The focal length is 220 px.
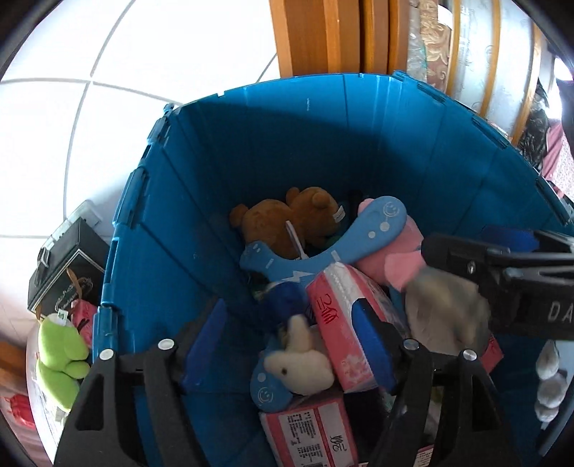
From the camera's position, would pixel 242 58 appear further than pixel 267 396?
Yes

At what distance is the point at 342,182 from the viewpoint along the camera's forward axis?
17.54 inches

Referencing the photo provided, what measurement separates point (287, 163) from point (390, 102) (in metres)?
0.225

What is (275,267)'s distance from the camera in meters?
0.279

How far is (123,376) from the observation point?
5.7 centimetres

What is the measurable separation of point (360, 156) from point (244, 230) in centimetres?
27.0

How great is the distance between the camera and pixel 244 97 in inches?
10.58

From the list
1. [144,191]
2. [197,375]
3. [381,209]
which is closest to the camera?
[197,375]

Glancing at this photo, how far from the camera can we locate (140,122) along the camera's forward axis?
367 millimetres

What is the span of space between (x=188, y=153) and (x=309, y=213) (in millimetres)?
205

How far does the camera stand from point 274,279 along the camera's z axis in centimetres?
26.8

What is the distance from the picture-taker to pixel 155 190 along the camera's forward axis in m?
0.151

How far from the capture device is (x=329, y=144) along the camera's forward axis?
0.366m

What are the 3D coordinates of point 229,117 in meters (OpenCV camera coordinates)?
(-0.087, -0.188, 0.287)

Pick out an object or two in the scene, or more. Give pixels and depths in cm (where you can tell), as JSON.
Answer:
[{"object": "blue boomerang-shaped toy", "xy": [342, 252], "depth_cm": 23.0}, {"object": "black box", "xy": [66, 263]}, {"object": "white plush rabbit", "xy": [300, 363]}, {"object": "brown plush bear", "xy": [284, 219], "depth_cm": 35.4}, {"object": "blue plastic bin", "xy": [287, 150], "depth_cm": 35.5}, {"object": "green plush frog", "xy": [58, 348]}]

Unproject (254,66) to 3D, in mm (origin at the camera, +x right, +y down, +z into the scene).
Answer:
(-82, -452, 430)

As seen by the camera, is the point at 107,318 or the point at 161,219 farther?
the point at 161,219

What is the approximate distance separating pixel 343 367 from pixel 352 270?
0.288 feet
